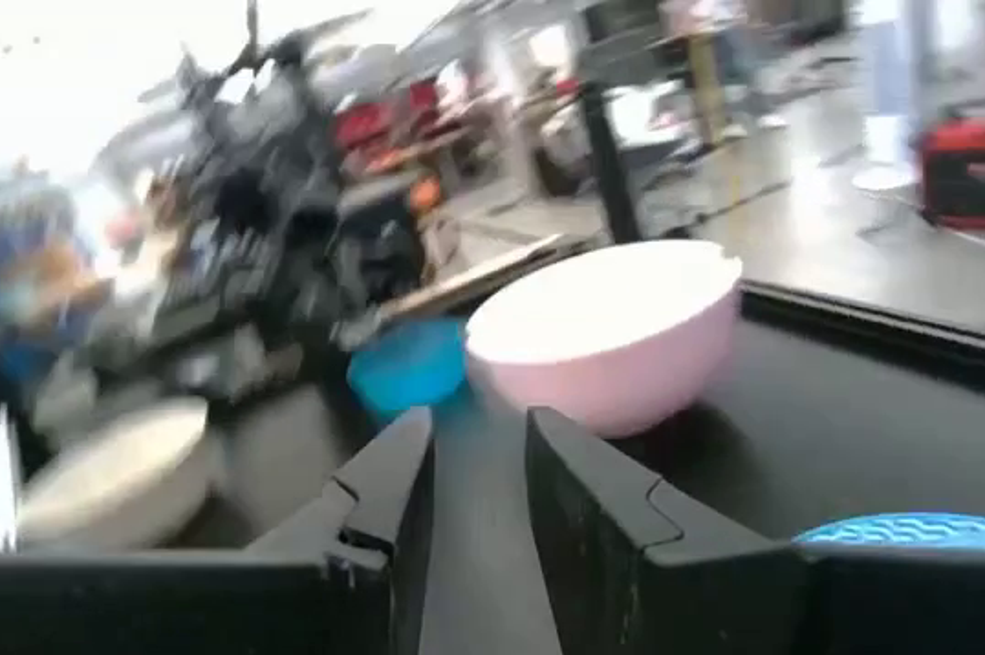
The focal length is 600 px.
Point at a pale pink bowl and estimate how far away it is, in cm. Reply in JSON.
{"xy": [616, 366], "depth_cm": 34.0}
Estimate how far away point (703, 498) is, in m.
0.341
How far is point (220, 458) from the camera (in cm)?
63.7
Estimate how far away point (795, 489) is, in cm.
32.3
